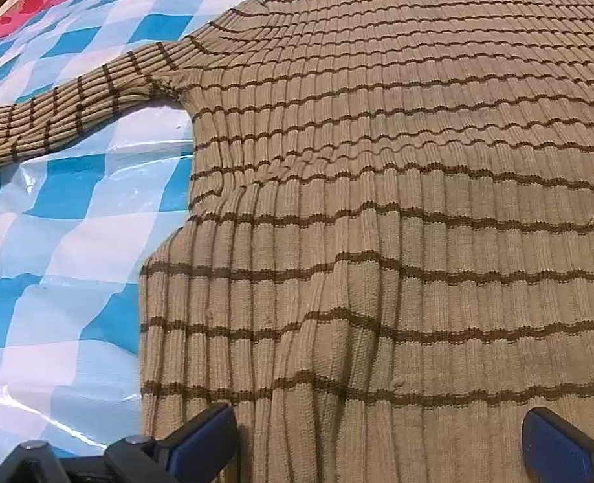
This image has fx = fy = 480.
1. Roughly how far is point (263,467) from point (54,197) in the actual scene? Roughly is fine.
25 cm
2. Depth reading at point (341,32)? Roughly is fine.
37 cm
3. Which of these is closer to the viewer: point (514,70) or point (263,467)?
Point (263,467)
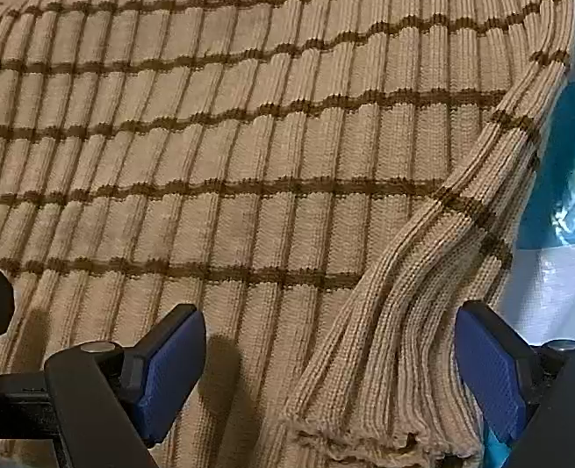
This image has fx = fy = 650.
4. Roughly how far is point (111,148) from point (139,314) in the actual scene? Roughly is fine.
6 cm
5. Depth reading at point (549,255)? Roughly is fine.
18 cm
6. Which of these is closer to the viewer: point (139,314) or point (43,24)?
Point (139,314)
